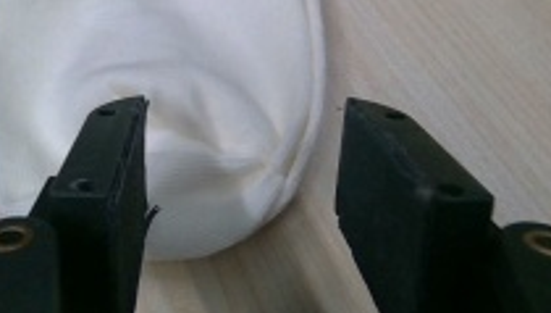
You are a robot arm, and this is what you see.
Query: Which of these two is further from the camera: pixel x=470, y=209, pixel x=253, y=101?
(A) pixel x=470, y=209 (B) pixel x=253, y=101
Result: (B)
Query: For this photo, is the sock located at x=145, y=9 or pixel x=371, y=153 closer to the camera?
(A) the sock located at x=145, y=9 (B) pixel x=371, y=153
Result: (B)
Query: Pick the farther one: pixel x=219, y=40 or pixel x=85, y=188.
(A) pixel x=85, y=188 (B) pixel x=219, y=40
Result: (B)
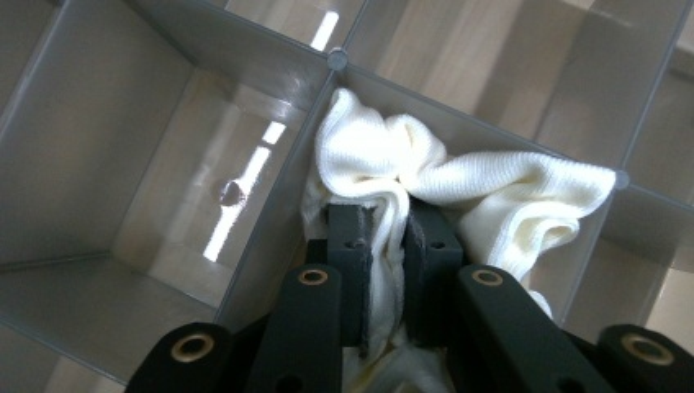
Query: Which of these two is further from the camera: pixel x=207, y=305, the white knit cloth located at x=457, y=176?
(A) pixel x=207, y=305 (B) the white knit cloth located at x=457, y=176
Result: (A)
